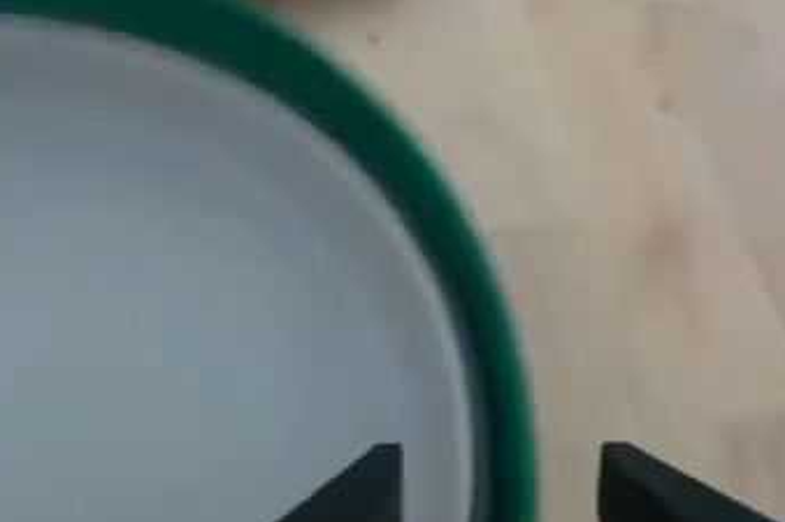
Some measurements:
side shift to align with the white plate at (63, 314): Left 0.08 meters.
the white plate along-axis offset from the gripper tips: 0.05 meters.
